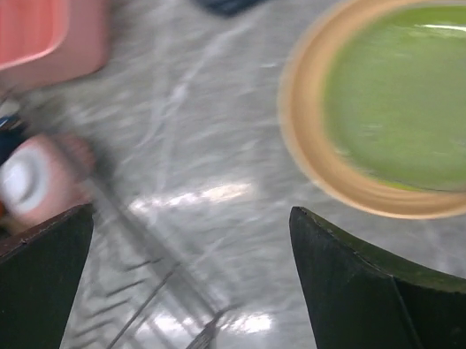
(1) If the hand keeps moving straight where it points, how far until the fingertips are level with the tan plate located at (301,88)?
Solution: That'd be 18.5 cm.
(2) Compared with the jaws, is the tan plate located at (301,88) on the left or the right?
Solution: Going by the photo, right.
